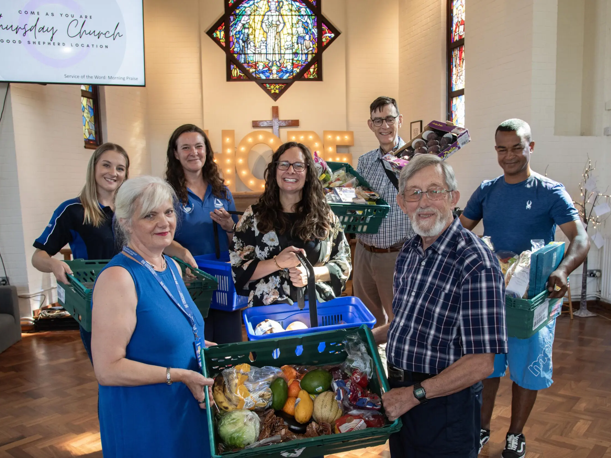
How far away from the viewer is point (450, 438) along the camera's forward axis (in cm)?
149

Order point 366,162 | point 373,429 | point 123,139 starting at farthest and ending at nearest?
point 123,139, point 366,162, point 373,429

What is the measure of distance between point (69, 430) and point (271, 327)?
226 cm

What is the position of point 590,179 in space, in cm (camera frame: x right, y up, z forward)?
(339, 59, 548)

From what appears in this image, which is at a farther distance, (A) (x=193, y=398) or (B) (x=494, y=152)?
(B) (x=494, y=152)

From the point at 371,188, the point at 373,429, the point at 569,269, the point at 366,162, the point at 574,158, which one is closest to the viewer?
the point at 373,429

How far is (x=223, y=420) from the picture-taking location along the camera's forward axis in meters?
1.29

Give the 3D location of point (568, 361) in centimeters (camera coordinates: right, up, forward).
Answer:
(235, -119, 412)

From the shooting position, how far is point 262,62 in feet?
29.8

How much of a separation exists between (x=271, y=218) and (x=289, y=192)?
160 millimetres

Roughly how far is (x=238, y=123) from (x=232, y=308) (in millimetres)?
7007

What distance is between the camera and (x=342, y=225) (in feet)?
8.39

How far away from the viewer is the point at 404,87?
881 cm

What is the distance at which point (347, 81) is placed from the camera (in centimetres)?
909

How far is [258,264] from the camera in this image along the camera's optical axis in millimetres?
2143

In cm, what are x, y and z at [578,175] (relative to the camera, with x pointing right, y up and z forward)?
(343, 67, 580)

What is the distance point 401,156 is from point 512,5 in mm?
4573

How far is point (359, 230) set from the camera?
2.54 m

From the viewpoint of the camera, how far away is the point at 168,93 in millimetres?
8880

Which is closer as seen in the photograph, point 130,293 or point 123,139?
point 130,293

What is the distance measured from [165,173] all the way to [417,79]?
667cm

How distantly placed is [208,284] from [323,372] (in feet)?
2.52

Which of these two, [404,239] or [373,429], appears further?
[404,239]
